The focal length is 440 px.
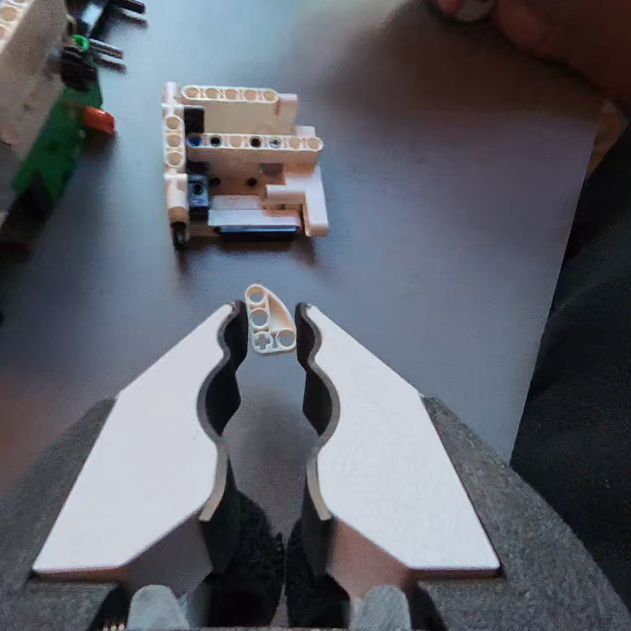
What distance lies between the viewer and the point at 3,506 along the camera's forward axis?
6.5cm

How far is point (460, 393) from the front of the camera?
18.8 centimetres

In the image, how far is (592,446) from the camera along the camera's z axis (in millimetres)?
158

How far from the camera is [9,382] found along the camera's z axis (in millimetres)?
147

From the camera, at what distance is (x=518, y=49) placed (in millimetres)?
284

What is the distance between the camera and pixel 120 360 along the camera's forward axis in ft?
0.53

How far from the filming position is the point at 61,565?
0.06m

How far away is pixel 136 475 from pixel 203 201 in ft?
0.41

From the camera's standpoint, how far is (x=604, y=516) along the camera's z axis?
5.64 inches

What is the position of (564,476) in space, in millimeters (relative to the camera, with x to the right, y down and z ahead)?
(86, 58, 160)

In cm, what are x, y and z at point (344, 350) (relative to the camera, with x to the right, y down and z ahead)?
(0.6, 1.0, 11.4)

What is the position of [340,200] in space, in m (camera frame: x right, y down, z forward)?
(0.010, -0.051, 0.214)

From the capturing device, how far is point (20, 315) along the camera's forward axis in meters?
0.16

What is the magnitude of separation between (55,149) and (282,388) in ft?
0.41
